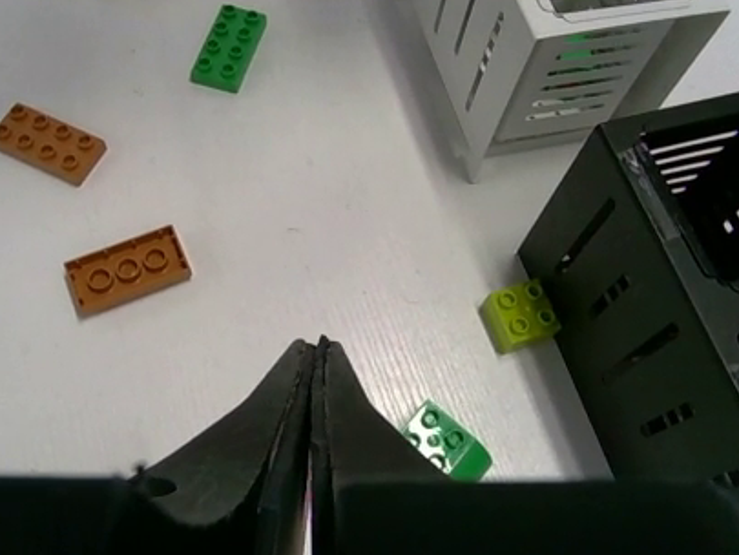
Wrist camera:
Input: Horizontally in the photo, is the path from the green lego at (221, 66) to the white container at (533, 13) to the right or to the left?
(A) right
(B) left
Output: A
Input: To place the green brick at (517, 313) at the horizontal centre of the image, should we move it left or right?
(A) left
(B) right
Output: A
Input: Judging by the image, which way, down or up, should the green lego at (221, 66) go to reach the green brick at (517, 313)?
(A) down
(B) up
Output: A
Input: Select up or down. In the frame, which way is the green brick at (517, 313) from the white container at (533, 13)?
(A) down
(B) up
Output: A
